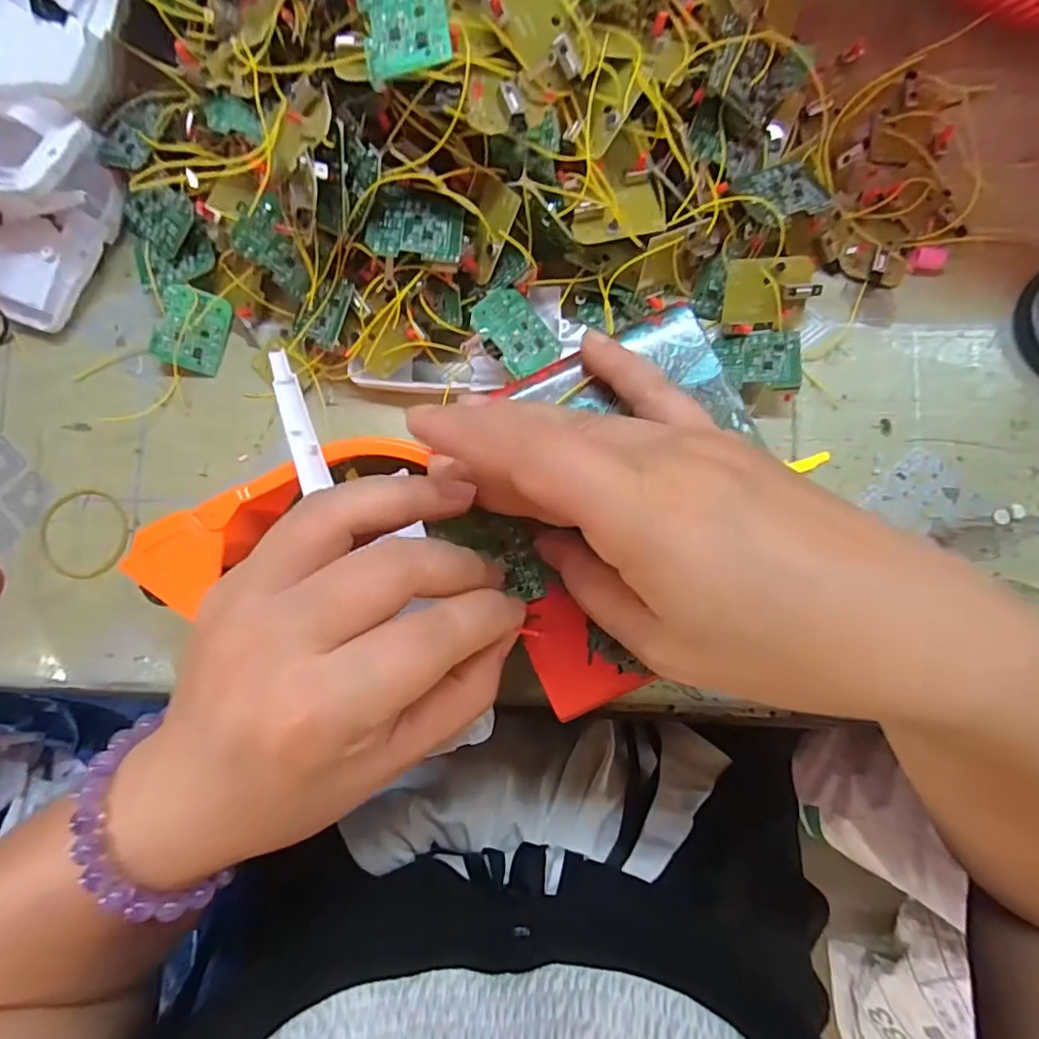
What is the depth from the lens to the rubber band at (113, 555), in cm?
29.6
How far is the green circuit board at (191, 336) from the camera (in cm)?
29.5
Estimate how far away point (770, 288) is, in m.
0.27
